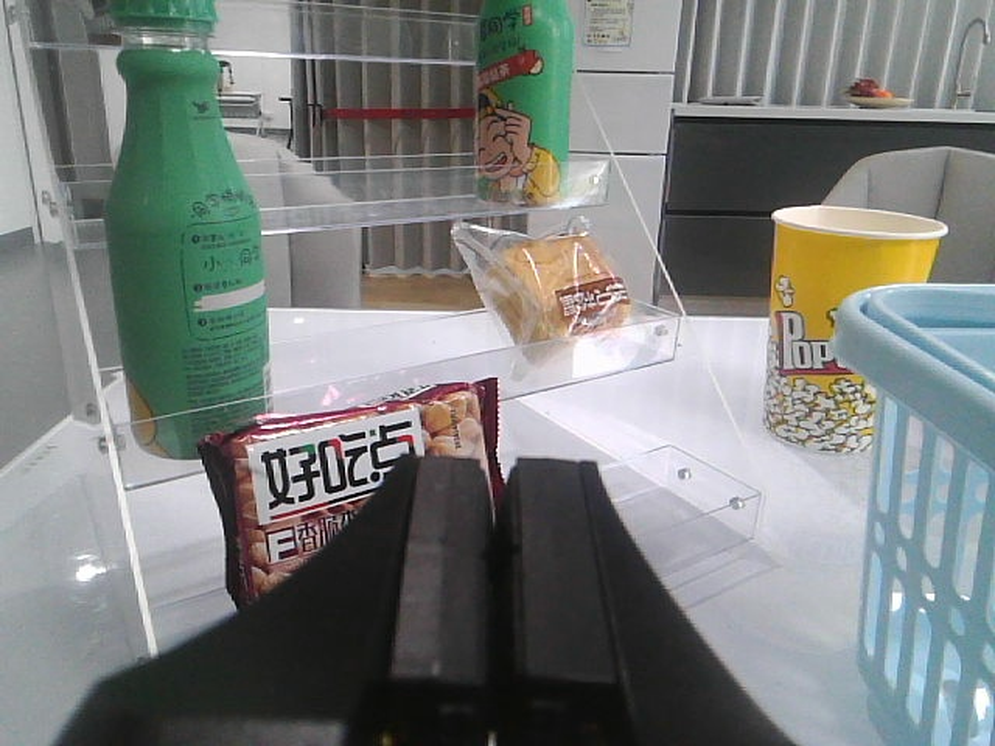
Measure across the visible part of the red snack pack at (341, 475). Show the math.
Real size ≈ 13.8 cm
Edges: (223, 521), (496, 417)
Size in the image = sqrt((496 - 223)^2 + (521 - 417)^2) = 292 px
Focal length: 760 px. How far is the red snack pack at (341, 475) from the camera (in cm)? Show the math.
Distance = focal length * real size / size in the image = 760 * 13.8 / 292 = 35.9 cm
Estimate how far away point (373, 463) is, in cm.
34.9
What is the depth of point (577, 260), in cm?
48.4
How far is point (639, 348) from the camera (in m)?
0.50
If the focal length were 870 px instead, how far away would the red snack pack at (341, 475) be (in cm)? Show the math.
Distance = focal length * real size / size in the image = 870 * 13.8 / 292 = 41.1 cm
